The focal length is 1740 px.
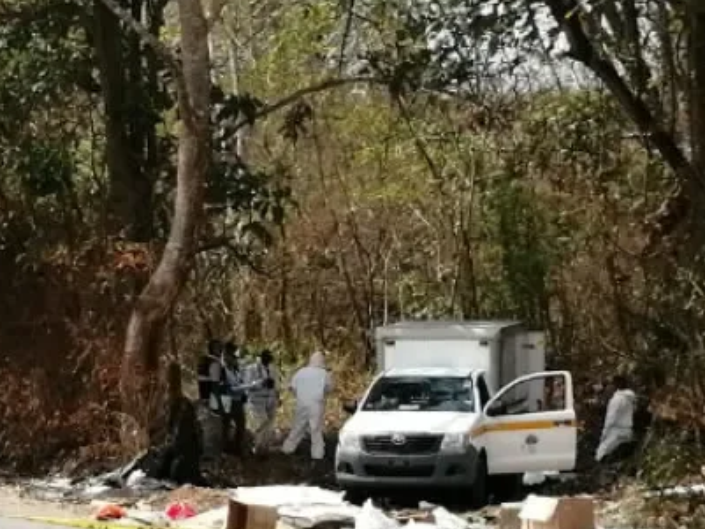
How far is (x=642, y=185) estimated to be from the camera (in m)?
21.8

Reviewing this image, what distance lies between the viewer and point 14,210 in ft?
88.6

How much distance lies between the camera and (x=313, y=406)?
87.0 ft

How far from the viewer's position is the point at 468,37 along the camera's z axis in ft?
52.9

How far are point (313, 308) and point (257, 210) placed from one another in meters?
11.2

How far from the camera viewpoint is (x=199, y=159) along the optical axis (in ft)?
78.3

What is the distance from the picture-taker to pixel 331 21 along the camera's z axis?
24227 mm

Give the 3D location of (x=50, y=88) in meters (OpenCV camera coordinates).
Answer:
(-4.48, -2.62, 25.63)

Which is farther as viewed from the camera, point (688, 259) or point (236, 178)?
point (236, 178)

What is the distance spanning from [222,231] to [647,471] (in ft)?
50.6

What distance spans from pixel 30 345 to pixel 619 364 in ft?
32.8

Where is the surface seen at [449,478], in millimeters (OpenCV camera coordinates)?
(1178, 2621, 21372)

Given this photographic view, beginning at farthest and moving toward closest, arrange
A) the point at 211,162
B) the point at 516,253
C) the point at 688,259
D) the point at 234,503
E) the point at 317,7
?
the point at 516,253 → the point at 211,162 → the point at 317,7 → the point at 234,503 → the point at 688,259

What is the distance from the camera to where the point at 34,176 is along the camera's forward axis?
25760 millimetres

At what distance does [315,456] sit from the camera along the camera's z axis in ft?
86.6

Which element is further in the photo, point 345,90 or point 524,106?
point 345,90

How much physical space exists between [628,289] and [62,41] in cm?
1093

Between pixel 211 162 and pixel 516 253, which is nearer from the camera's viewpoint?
pixel 211 162

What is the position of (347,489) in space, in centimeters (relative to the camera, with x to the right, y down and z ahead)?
(-6, 285, 2207)

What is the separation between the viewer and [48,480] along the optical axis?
24.5 m

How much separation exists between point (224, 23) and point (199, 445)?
55.0 feet

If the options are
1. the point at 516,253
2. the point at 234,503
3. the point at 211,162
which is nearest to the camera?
the point at 234,503

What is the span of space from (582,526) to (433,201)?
750 inches
